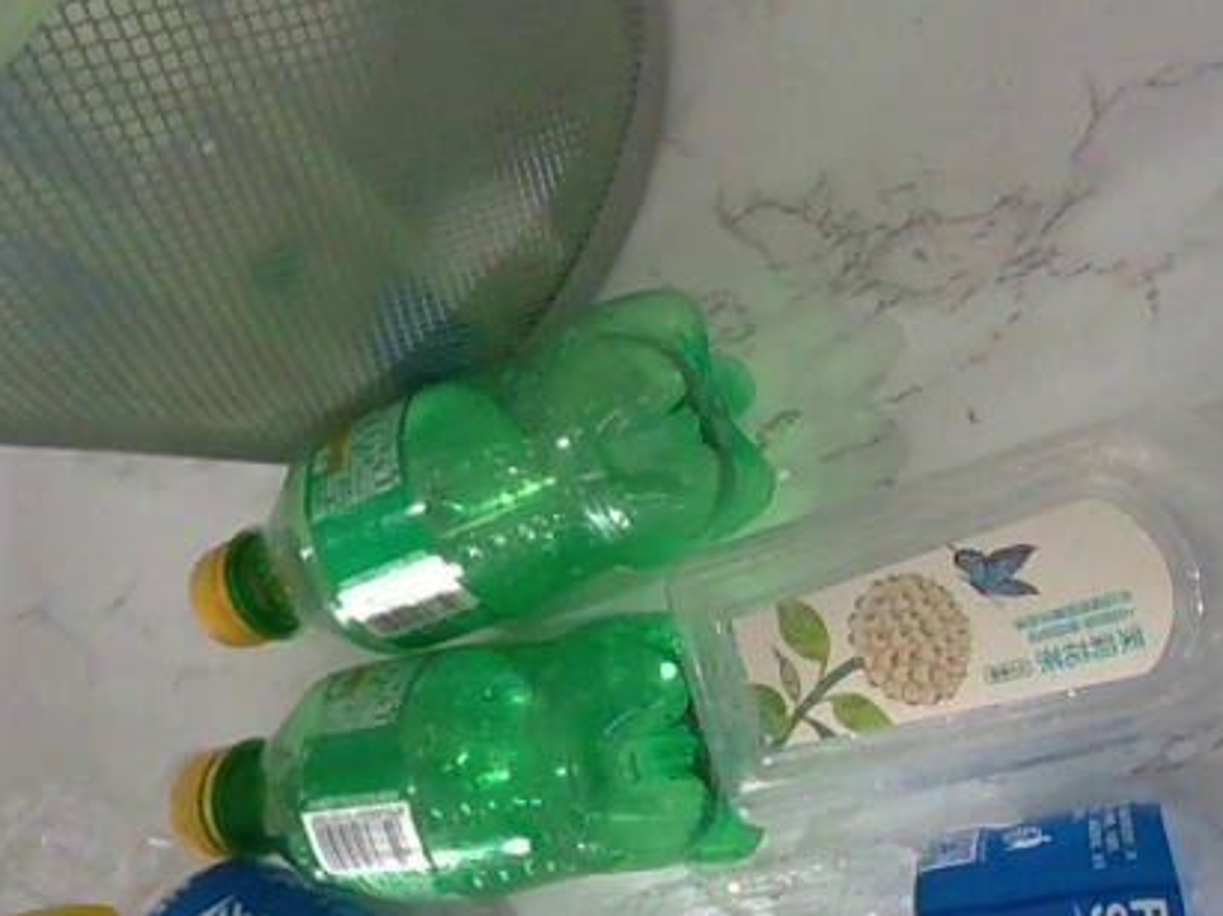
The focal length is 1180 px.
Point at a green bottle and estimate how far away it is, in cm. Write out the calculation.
Location: (584, 456)
Edges: (423, 388), (527, 612)
Size in the image = √((527 - 423)² + (612 - 388)²) = 247 px
Actual size ≈ 5.8 cm
Distance = focal length · actual size / size in the image = 1180 · 5.8 / 247 = 27.7 cm
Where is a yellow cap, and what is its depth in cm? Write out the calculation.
Location: (227, 626)
Edges: (204, 556), (237, 645)
Size in the image = √((237 - 204)² + (645 - 556)²) = 95 px
Actual size ≈ 2.6 cm
Distance = focal length · actual size / size in the image = 1180 · 2.6 / 95 = 32.3 cm
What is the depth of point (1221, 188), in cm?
25.1
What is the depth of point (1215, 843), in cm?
21.1
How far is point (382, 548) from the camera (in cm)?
26.9
